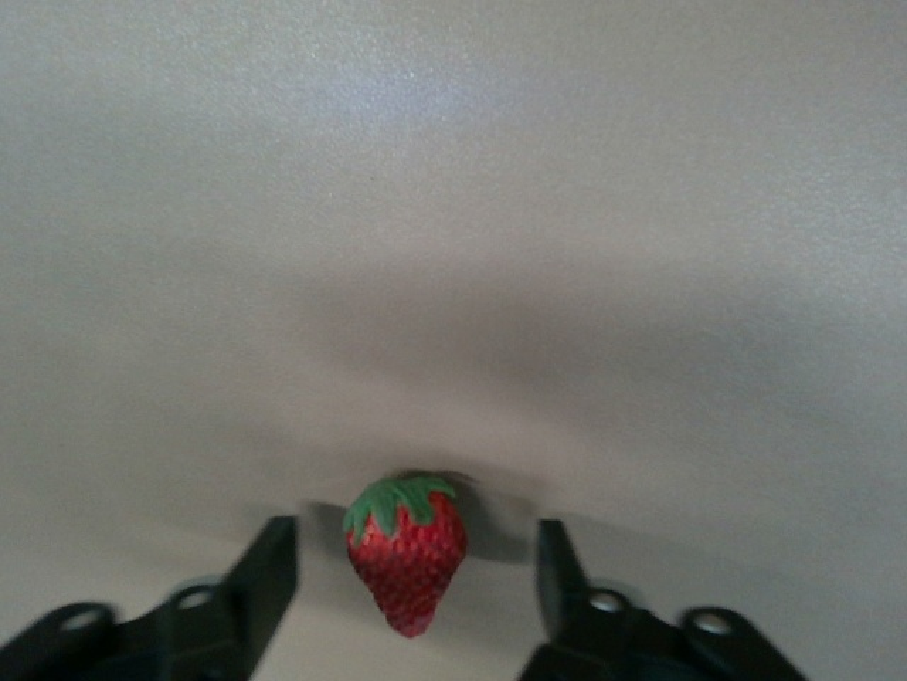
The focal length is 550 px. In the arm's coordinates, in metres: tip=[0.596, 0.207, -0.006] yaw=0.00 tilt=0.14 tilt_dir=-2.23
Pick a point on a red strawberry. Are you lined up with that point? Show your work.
Red strawberry: at (404, 531)
Going straight down, the gripper lands at: (421, 542)
Gap right in the picture ≈ 0.001 m
Gap up in the picture ≈ 0.020 m
Picture right, in the arm's axes = (cos(yaw), sin(yaw)) = (cos(0.00), sin(0.00)) = (1.000, 0.000)
Picture up, in the arm's axes = (-sin(yaw), cos(yaw)) = (0.000, 1.000)
Move = gap right × picture right + gap up × picture up = 0.001 × (1.000, 0.000) + 0.020 × (0.000, 1.000) = (0.001, 0.020) m
Target = tip + move = (0.596, 0.207) + (0.001, 0.020) = (0.597, 0.227) m
Length of the move = √(0.001² + 0.020²) = 0.02002 m
Lined up (within 0.02 m)? 0.02002 ≥ 0.02, so no
